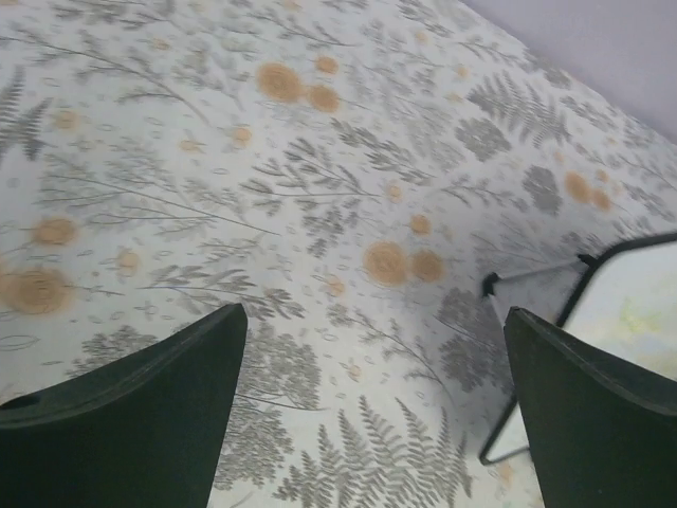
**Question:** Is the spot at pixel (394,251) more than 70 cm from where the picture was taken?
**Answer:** No

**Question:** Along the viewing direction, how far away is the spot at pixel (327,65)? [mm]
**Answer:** 427 mm

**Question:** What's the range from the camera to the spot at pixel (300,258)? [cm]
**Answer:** 35.6 cm

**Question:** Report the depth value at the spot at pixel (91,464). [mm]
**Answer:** 73 mm

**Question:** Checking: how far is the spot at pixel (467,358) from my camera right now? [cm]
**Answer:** 38.2 cm

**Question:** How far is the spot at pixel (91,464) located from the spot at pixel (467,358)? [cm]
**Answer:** 34.7 cm

